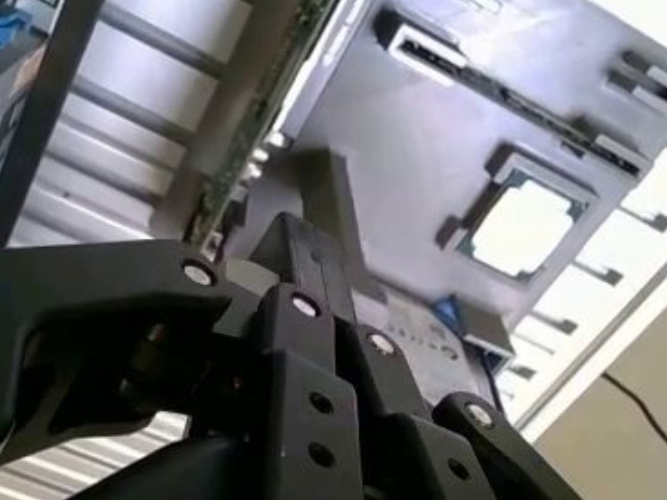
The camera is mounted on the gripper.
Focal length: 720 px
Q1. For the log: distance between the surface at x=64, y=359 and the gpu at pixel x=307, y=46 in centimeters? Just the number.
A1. 20.4

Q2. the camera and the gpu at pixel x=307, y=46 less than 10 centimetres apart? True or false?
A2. false

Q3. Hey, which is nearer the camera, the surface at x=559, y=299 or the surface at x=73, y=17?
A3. surface at x=73, y=17

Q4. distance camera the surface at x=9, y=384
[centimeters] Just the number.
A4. 7.0

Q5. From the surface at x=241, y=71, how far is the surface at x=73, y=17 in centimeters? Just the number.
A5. 8.1

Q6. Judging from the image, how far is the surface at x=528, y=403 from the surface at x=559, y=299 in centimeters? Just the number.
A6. 8.0

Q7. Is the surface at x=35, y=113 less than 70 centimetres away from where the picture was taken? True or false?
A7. true

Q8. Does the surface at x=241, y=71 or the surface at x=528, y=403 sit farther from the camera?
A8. surface at x=528, y=403

